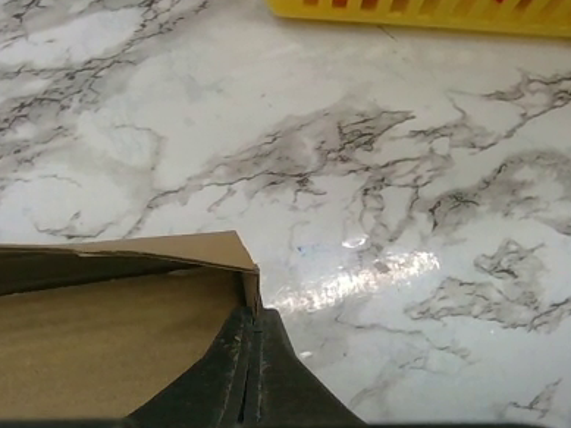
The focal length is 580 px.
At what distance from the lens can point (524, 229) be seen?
0.276 m

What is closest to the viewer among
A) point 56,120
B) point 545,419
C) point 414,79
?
point 545,419

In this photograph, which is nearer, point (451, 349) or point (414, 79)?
point (451, 349)

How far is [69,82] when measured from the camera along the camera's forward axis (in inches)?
11.03

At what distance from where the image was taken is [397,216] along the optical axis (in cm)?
27.2

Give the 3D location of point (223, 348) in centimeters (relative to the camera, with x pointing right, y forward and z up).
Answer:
(-1.3, 11.5, -2.7)

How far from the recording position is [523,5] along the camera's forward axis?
11.10 inches

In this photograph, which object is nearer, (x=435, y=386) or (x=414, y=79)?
(x=435, y=386)

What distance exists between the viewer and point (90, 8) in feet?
0.969

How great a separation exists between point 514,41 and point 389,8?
0.080m

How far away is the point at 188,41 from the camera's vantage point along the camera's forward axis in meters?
0.294

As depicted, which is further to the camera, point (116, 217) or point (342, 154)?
point (342, 154)

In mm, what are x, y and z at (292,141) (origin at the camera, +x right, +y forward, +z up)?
(3, 280, 35)

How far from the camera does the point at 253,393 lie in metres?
0.091

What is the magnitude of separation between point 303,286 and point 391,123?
9.4cm

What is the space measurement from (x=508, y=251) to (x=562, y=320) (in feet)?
0.130

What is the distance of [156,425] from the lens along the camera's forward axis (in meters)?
0.077

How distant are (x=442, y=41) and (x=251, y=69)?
0.102 meters

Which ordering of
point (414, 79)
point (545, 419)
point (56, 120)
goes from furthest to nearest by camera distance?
1. point (414, 79)
2. point (56, 120)
3. point (545, 419)

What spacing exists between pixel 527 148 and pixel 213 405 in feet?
0.825

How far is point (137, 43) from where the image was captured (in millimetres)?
291

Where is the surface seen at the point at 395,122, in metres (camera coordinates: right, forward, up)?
(0.054, 0.289, 0.045)

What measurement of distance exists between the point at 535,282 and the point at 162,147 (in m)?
0.185
